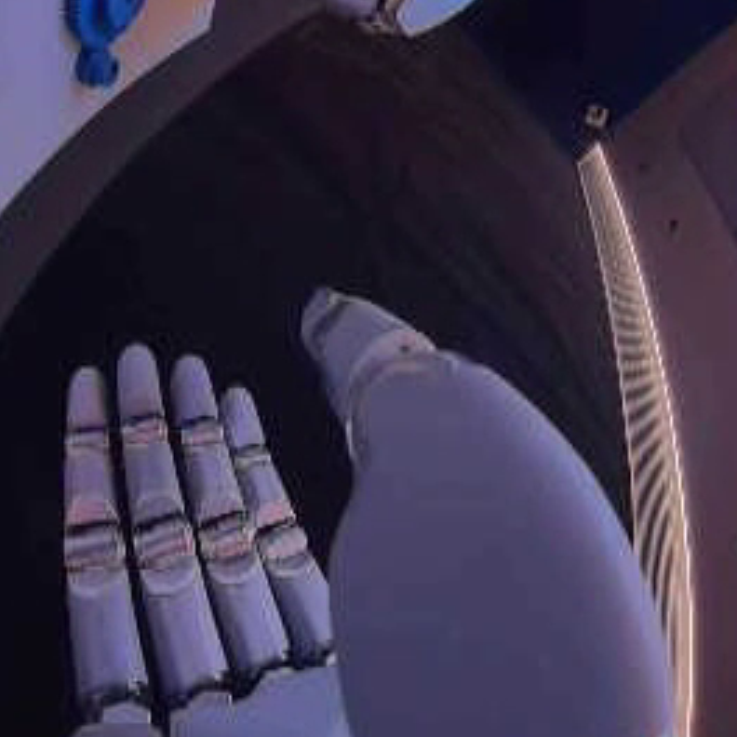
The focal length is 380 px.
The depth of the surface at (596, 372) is one hundred thirty-eight centimetres.
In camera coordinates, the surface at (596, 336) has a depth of one hundred fifty centimetres.
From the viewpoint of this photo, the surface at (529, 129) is one hundred ninety-seven centimetres away.
